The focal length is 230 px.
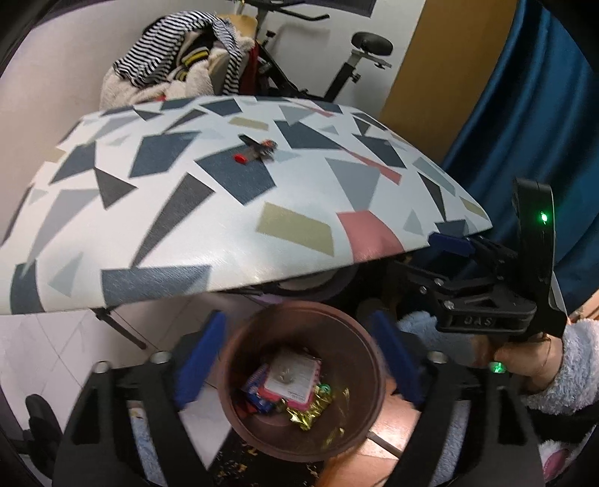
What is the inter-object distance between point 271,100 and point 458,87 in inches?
24.79

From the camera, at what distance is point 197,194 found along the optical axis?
0.258 meters

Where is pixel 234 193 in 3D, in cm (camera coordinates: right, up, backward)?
(-7.8, 6.9, -27.2)

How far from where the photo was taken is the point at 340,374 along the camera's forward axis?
45.5cm

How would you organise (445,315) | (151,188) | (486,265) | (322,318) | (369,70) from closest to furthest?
(445,315)
(486,265)
(151,188)
(322,318)
(369,70)

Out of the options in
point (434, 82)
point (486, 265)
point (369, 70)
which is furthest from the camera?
point (369, 70)

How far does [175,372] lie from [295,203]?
0.245m

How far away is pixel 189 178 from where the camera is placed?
0.273 m

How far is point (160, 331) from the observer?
577 mm

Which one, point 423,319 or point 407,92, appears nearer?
point 423,319

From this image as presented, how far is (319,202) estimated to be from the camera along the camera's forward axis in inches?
11.56

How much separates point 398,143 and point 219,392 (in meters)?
0.683

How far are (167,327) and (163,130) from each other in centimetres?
54.4

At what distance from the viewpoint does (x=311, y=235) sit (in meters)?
0.255

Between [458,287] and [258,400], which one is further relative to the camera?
[258,400]

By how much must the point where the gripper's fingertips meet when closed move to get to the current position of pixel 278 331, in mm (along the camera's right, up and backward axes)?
(-37, -126, -300)

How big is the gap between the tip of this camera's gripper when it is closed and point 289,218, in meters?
0.152

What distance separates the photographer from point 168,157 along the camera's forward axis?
11.70 inches

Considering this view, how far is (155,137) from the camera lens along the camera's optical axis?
329 millimetres

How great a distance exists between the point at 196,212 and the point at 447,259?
702 millimetres

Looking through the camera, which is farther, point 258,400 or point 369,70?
point 369,70

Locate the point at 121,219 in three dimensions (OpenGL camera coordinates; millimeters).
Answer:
(-205, 35, -209)

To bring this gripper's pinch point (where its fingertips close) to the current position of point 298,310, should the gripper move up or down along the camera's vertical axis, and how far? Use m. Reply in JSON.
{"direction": "down", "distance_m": 0.067}

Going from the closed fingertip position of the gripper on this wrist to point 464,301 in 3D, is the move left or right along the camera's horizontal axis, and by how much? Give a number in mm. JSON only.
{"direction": "right", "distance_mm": 108}

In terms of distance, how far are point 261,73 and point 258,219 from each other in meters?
1.169

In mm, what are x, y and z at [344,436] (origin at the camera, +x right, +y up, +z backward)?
(75, -298, -273)

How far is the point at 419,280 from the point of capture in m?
0.154
